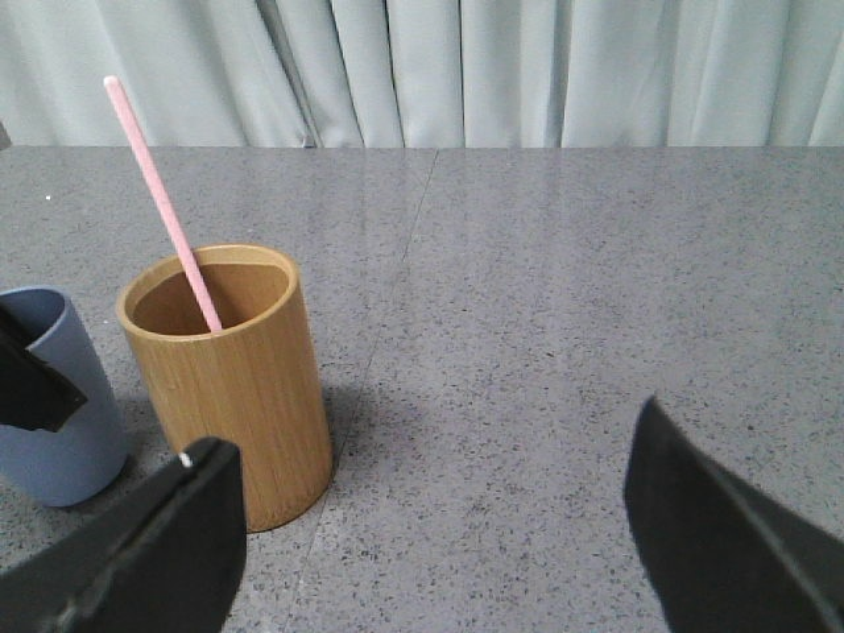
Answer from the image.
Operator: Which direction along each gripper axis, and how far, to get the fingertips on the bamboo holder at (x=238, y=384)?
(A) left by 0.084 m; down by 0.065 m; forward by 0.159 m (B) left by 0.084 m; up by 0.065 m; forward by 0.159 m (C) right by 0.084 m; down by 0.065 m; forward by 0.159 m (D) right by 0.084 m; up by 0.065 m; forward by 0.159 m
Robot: A
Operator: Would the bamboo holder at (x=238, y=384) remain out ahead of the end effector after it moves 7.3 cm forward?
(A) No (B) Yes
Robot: B
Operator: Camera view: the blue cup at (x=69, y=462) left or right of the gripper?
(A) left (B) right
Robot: A
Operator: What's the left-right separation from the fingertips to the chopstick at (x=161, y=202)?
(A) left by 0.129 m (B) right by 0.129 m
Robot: A
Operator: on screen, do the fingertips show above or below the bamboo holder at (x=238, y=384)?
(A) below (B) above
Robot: A
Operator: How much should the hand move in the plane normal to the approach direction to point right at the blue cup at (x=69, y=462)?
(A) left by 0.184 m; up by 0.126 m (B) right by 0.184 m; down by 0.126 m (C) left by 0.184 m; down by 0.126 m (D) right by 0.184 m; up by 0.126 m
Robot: C
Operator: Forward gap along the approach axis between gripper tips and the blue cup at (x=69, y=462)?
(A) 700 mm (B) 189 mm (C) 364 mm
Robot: B
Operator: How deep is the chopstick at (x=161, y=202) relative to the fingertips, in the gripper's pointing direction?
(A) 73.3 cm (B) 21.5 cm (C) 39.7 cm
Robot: B
